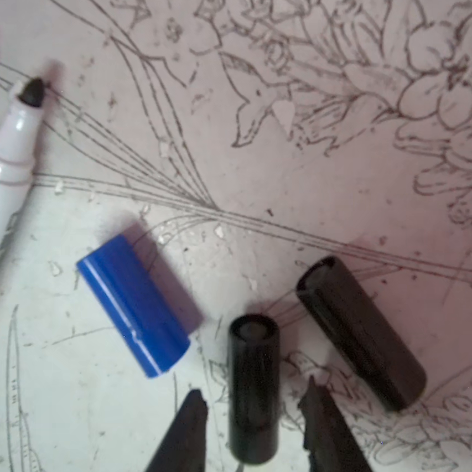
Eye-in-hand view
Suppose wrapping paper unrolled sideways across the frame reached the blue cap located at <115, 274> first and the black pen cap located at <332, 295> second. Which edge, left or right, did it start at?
left

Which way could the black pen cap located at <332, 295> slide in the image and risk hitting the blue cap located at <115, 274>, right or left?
left

